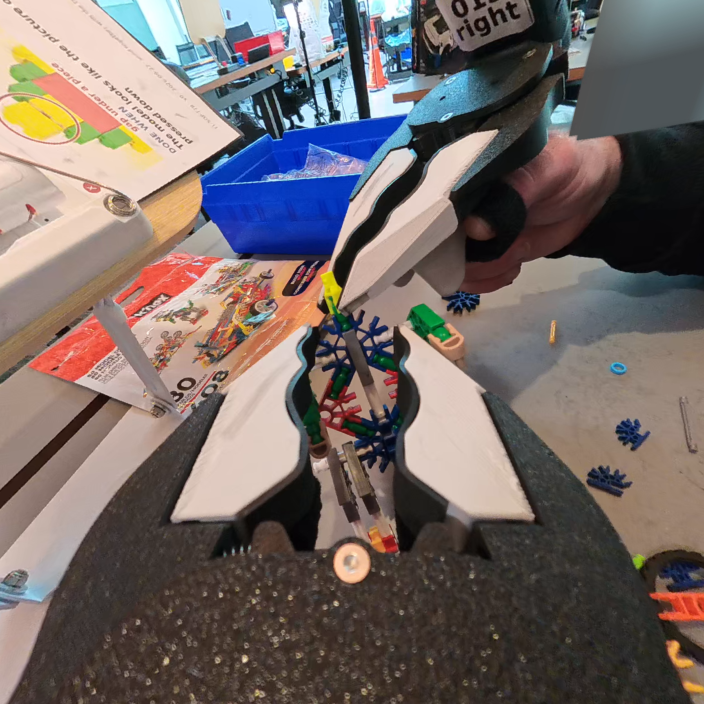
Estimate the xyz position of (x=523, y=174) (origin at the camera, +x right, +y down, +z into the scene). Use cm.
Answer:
(8.2, -8.4, 15.1)

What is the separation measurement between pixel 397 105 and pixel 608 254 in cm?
436.3

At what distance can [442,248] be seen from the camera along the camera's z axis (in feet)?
0.516

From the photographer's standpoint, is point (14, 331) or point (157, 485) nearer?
point (157, 485)

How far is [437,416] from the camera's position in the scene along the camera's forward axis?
8.4 centimetres

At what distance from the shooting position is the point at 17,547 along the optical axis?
0.230m

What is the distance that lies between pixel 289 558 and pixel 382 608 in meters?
0.016

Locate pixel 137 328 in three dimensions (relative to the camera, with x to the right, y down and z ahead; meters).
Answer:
(-0.259, -0.028, 0.389)

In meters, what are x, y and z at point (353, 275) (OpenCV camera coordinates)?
(0.001, -0.033, 0.140)

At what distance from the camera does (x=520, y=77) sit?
0.465 feet

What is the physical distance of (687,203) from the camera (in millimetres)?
198

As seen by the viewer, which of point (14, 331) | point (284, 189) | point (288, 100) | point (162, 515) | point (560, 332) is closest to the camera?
point (162, 515)

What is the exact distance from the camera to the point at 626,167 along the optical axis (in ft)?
0.624

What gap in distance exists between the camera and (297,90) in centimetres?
251.6

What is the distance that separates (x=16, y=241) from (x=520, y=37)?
23.9cm

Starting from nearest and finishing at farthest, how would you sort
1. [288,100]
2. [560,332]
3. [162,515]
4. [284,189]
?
[162,515] < [560,332] < [284,189] < [288,100]

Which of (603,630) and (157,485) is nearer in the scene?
(603,630)

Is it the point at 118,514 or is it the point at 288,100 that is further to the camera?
the point at 288,100

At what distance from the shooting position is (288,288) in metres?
0.372

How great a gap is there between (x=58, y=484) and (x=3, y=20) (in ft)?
0.993

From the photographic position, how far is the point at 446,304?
0.323m

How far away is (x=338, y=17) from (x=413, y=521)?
500.4 cm

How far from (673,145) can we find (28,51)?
35.9cm
